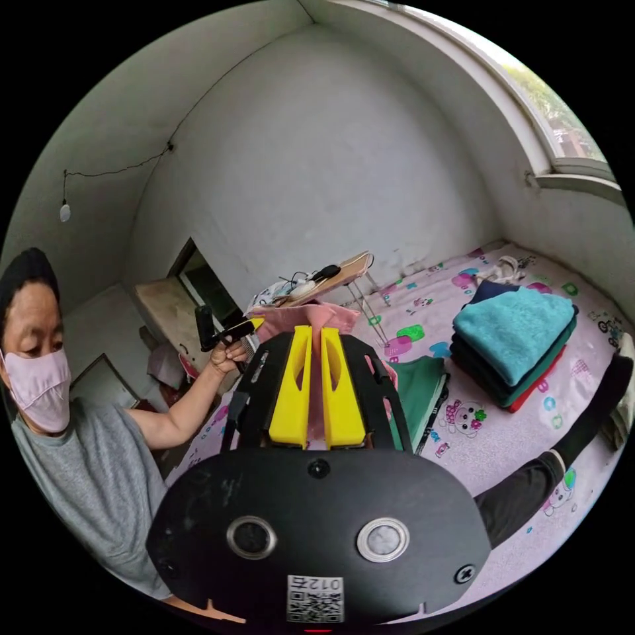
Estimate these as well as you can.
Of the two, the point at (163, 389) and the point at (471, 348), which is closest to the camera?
The point at (471, 348) is closer to the camera.
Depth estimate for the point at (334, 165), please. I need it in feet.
Close to 4.1 ft.
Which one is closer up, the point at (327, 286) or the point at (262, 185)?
Going with the point at (327, 286).
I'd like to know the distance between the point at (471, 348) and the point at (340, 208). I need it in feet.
Around 4.9 ft, point to point.
